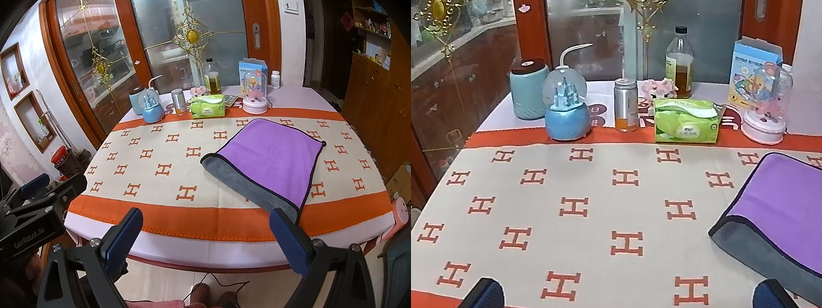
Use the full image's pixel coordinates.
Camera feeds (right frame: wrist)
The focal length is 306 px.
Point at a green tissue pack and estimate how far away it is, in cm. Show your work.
Position in the image: (686, 121)
Opposite edges: (654, 119), (720, 122)
Size in the image = √((720 - 654)² + (122 - 119)²) = 66 px
Actual size ≈ 13.7 cm
Depth = focal length · actual size / size in the image = 306 · 13.7 / 66 = 63.5 cm
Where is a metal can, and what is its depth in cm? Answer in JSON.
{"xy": [627, 103], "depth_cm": 64.7}
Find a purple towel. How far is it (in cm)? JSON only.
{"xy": [810, 212], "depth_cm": 47.7}
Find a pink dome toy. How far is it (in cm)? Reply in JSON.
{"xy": [766, 103], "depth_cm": 60.2}
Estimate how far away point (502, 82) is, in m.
1.007
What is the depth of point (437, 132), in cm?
114.6
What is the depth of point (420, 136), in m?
1.145
